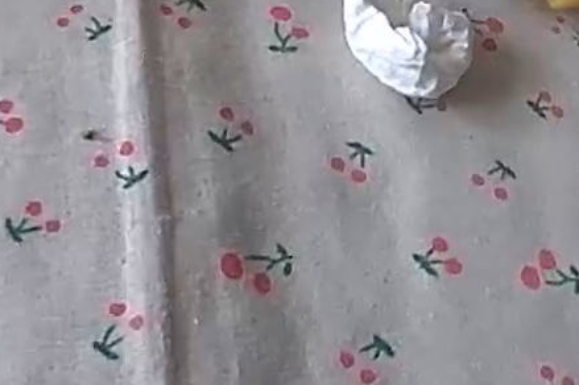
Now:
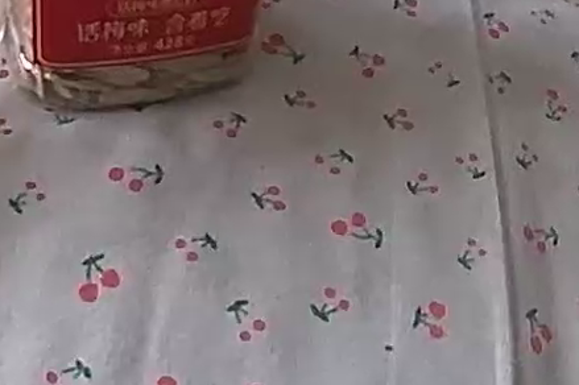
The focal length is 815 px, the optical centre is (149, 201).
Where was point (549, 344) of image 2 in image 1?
out of view
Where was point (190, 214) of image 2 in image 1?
out of view
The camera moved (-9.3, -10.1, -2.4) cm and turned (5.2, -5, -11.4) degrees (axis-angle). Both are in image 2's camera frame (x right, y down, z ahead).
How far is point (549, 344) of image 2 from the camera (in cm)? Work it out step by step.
Match in image 1: out of view, so can't triangulate
Depth ≈ 25.9 cm
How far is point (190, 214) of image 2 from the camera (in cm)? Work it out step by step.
Match in image 1: out of view, so can't triangulate
Depth ≈ 27.3 cm
